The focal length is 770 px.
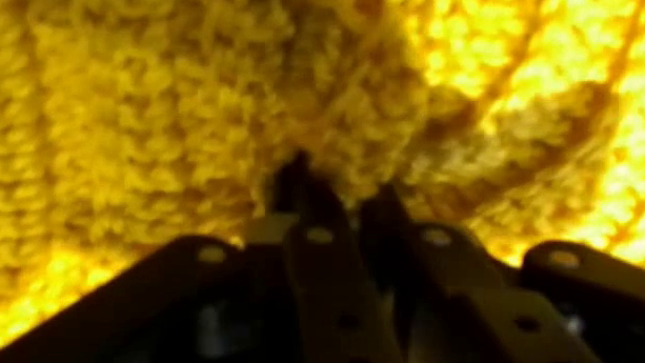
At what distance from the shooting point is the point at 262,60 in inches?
5.58

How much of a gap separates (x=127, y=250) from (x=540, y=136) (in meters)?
0.083

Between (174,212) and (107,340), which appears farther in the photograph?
(174,212)

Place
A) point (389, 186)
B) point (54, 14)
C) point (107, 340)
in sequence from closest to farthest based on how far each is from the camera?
1. point (107, 340)
2. point (54, 14)
3. point (389, 186)

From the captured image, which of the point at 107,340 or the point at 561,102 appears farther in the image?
the point at 561,102

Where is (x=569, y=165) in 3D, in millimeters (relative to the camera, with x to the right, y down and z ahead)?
(46, -3, 156)

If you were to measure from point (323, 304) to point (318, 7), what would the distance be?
0.059m

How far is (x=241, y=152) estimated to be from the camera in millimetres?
149

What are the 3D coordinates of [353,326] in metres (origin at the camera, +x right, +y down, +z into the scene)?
(0.003, 0.018, 0.099)

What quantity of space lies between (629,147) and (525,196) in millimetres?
22

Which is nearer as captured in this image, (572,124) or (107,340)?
(107,340)

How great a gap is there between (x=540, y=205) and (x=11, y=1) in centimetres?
10.8

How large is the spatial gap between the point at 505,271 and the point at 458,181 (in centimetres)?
2.7

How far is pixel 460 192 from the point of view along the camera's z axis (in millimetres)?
158

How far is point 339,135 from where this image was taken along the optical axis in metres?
0.145

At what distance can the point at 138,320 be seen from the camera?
10.2 cm

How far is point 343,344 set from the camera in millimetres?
96

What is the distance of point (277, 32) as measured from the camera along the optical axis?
0.139 m

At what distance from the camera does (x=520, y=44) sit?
14.8cm

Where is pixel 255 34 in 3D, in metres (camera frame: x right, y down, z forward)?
(-0.012, -0.027, 0.139)

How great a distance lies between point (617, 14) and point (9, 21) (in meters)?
0.110

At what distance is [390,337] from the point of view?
99mm

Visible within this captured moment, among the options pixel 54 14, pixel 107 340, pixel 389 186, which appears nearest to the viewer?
pixel 107 340
